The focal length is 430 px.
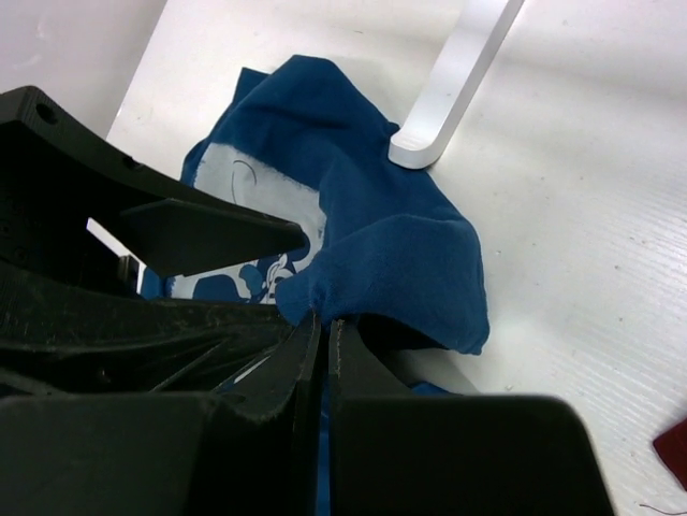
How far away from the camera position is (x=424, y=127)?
0.956ft

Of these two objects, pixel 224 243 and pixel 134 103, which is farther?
pixel 134 103

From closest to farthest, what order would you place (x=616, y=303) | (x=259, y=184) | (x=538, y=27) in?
(x=616, y=303)
(x=538, y=27)
(x=259, y=184)

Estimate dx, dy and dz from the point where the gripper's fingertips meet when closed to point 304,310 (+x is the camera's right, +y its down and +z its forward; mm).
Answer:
(-9, -2, 2)

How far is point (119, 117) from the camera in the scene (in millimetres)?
625

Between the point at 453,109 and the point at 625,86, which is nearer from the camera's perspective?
the point at 625,86

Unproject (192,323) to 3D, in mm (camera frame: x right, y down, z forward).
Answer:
(-53, 21, 146)

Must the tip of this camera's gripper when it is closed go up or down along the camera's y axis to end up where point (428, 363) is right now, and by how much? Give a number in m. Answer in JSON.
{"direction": "down", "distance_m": 0.049}

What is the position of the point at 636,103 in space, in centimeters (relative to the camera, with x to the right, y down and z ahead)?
(16.5, -8.9, 23.8)

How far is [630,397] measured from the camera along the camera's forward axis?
214mm

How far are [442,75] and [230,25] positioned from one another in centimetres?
33.0

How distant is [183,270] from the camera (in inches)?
8.15

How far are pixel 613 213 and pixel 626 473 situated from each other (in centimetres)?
13.5

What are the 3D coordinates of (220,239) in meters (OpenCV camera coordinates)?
(-0.057, -0.010, 0.194)

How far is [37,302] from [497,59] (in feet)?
0.983

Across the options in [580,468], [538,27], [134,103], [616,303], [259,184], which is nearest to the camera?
[580,468]

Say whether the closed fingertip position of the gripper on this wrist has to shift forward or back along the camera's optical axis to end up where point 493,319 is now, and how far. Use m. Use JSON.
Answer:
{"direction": "forward", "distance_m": 0.112}

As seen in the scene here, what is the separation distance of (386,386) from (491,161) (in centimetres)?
23.7

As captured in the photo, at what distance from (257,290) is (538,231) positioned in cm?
19.9

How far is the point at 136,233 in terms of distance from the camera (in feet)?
0.595

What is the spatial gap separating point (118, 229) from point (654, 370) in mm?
263

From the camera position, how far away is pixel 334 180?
0.966ft

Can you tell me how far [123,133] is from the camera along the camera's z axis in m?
0.608

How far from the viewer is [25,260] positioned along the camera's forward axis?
0.138 meters

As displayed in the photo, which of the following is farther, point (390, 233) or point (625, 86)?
point (625, 86)

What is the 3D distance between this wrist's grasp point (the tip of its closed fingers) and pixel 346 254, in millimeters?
23

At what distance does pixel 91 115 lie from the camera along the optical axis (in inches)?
26.40
